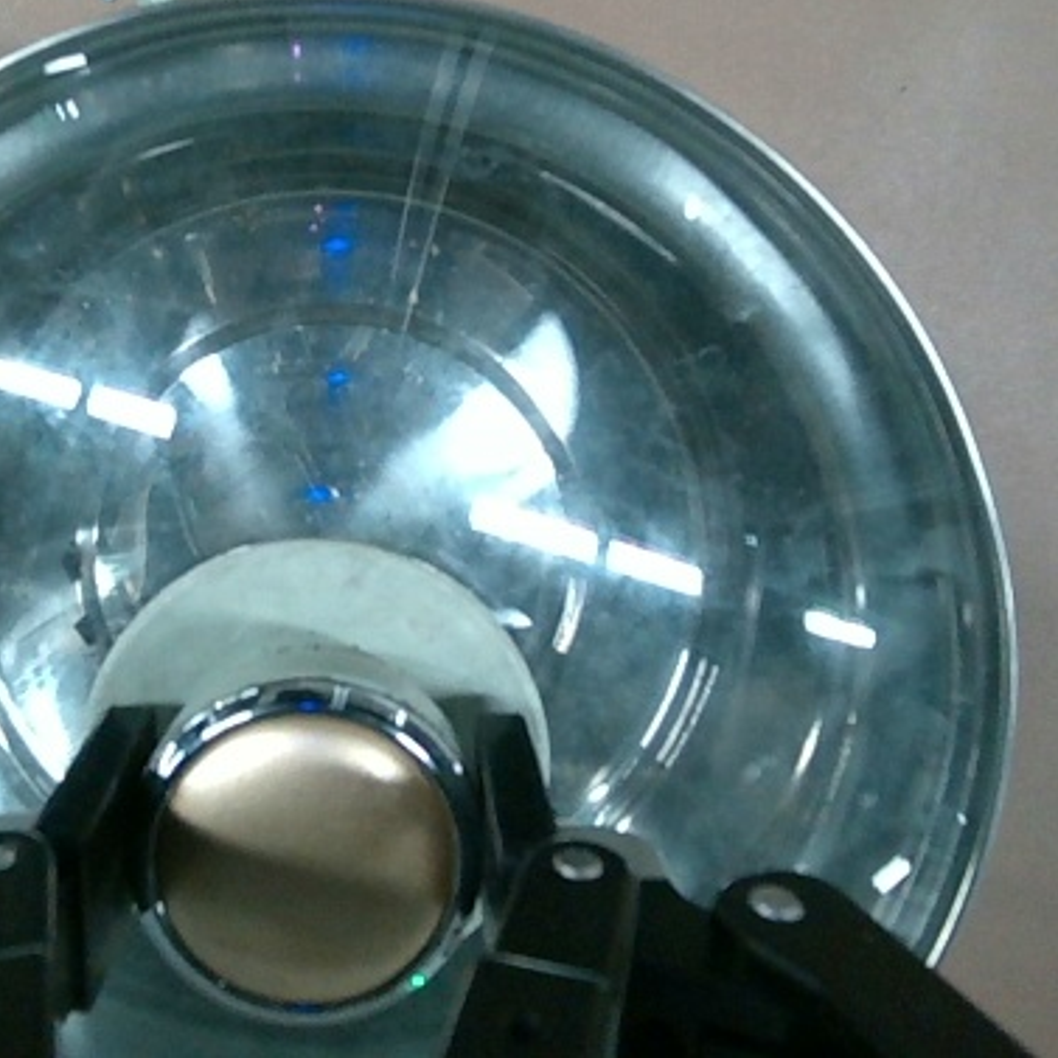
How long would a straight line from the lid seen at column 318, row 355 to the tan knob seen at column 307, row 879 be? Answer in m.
0.097 m.

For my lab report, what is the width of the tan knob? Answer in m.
0.036 m.

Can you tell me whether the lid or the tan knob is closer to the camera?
The tan knob.

